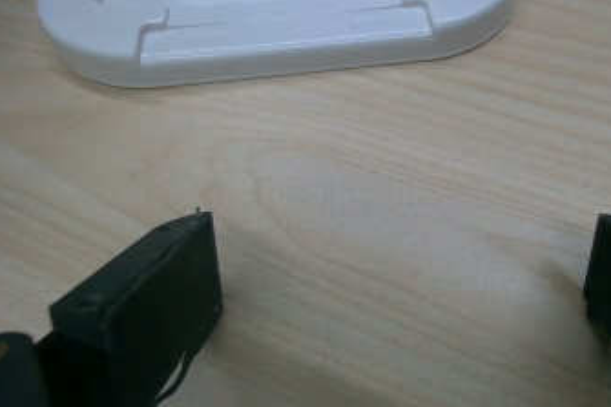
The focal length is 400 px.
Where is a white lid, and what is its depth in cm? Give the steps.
Pixel: (143, 33)
Edges: (50, 35), (491, 35)
Size in pixels = 491 − 50 = 441 px
Actual size ≈ 14.3 cm
Distance from the camera = focal length × actual size ÷ size in pixels = 400 × 14.3 ÷ 441 = 13.0 cm
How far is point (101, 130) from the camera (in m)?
0.122
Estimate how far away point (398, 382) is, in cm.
8.9
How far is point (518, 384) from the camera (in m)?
0.088
